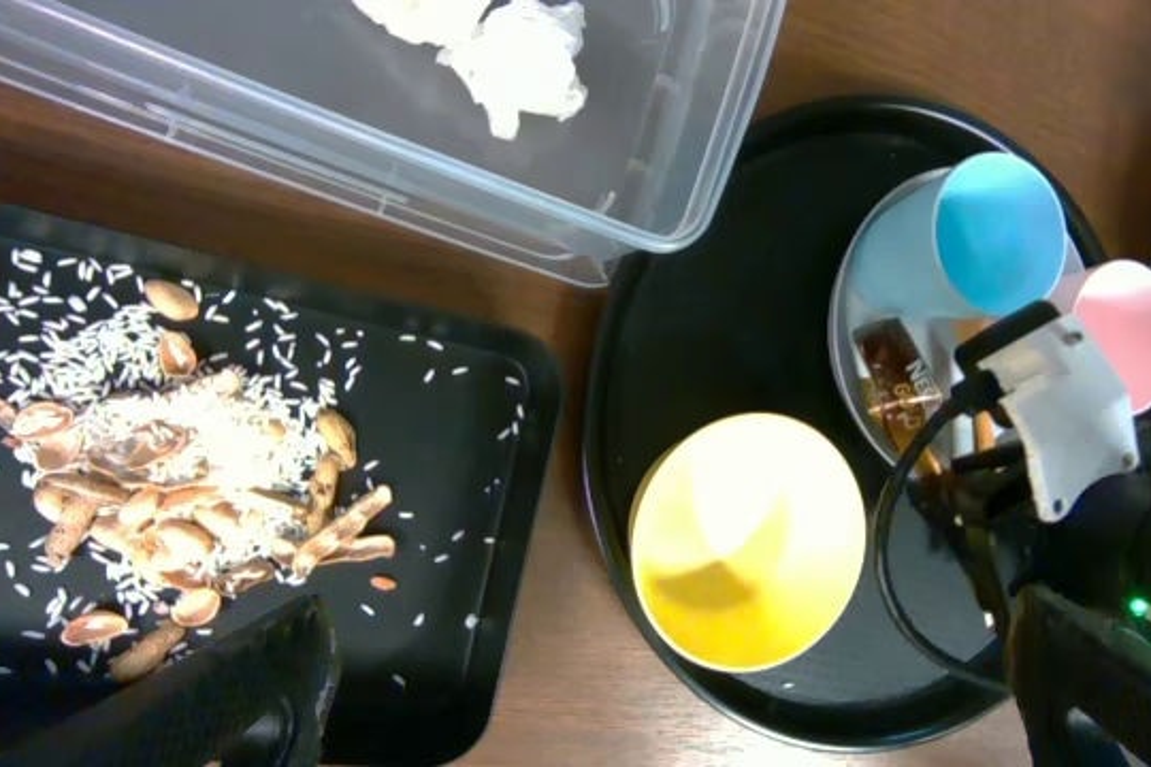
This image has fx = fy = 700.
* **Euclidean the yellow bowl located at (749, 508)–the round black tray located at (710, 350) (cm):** 9
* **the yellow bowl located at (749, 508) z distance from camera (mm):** 369
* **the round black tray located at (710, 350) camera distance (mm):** 365
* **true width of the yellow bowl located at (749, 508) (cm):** 11
